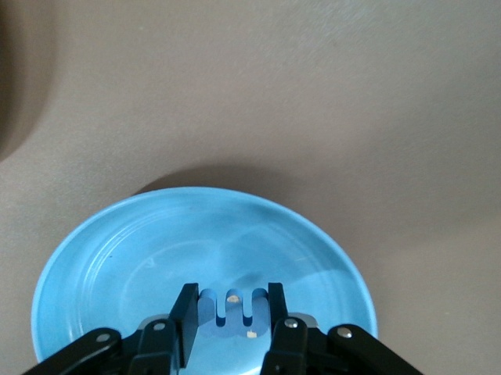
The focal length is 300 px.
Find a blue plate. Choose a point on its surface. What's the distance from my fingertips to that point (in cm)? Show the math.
Where the fingertips would meet: at (232, 298), depth ~ 16.4 cm
Blue plate: at (119, 271), depth ~ 18.6 cm
Forward = object depth - fingertip depth = 18.6 - 16.4 = 2.2 cm
Right of the fingertips ~ -7.1 cm
Down from the fingertips ~ -0.9 cm
Distance = sqrt(forward**2 + right**2 + down**2) = sqrt(2.2**2 + (-7.1)**2 + (-0.9)**2) = 7.5 cm
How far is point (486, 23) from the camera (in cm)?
15.1
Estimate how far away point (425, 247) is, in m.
0.19
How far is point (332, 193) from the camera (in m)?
0.18
